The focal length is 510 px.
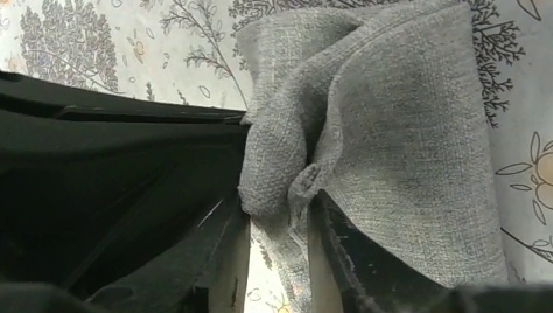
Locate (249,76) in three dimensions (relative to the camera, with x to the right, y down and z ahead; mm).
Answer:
(-12, -34, 215)

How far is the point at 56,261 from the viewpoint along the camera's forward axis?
13.1cm

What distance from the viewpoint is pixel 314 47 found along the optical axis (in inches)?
5.61

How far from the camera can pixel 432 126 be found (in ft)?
0.43

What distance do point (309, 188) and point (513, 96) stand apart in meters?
0.06

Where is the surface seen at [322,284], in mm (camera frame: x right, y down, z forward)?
(9, 26, 105)

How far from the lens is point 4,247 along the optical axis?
121 millimetres

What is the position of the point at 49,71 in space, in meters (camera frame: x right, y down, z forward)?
(-0.167, -0.062, 0.368)

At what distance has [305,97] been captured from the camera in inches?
5.26

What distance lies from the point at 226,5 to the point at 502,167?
5.11 inches

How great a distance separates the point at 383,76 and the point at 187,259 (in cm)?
6.9

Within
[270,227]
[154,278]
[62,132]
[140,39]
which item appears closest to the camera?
[154,278]

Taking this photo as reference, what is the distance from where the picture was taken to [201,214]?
0.16 metres

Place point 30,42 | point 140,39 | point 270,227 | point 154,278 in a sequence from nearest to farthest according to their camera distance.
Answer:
point 154,278 → point 270,227 → point 140,39 → point 30,42

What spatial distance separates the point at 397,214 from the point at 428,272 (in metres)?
0.02

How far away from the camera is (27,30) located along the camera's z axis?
38.3cm

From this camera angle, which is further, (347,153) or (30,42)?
(30,42)

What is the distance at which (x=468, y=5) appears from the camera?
138 mm

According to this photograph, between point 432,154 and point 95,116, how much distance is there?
3.55 inches

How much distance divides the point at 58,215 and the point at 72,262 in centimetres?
1.3

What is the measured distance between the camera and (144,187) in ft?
0.46

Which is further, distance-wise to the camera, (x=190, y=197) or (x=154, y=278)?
(x=190, y=197)
